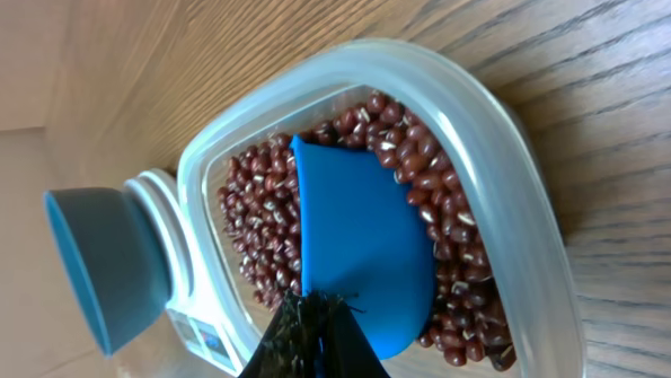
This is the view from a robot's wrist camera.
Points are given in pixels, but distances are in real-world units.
est. distance the spot at (33, 184) to the spot at (574, 68): 46.3 in
depth of the spot at (402, 243): 4.4 in
direct distance the spot at (42, 266)–the spot at (324, 112): 43.0 in
depth of the spot at (493, 231): 2.7 in
farther item, the spot at (619, 335) vs the spot at (42, 266): The spot at (42, 266)
